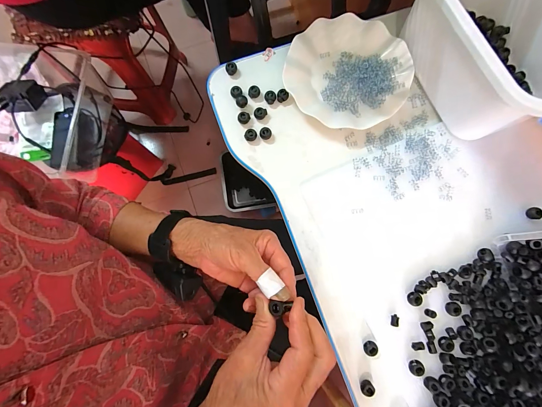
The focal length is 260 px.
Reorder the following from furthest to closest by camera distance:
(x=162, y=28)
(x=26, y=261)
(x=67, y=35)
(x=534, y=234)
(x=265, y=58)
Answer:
1. (x=162, y=28)
2. (x=67, y=35)
3. (x=265, y=58)
4. (x=534, y=234)
5. (x=26, y=261)

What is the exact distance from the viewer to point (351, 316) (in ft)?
1.154

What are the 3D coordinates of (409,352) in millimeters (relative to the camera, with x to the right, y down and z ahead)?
(181, 194, 341)

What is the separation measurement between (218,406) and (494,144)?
48.7 cm

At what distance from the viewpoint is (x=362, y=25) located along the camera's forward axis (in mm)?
404

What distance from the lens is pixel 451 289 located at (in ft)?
1.154

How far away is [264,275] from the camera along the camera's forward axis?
0.848ft

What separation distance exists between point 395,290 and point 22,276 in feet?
1.282

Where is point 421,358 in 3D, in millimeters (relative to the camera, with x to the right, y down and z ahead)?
(195, 200, 338)

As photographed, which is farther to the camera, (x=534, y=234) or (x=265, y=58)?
(x=265, y=58)

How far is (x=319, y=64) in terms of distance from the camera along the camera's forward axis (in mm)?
408

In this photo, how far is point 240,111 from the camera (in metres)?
0.391

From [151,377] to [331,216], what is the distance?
0.285 metres

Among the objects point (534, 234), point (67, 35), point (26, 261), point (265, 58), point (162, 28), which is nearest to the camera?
point (26, 261)

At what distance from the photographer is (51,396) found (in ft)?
0.634

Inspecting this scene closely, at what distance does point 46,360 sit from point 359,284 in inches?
13.06

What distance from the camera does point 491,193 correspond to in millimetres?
378

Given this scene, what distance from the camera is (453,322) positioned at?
0.347 meters

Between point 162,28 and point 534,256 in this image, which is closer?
point 534,256

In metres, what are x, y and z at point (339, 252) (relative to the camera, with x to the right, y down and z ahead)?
(0.096, 0.069, 0.365)

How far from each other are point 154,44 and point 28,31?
0.544 metres

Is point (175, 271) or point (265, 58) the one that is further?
point (265, 58)

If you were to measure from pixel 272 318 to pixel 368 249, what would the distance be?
180mm
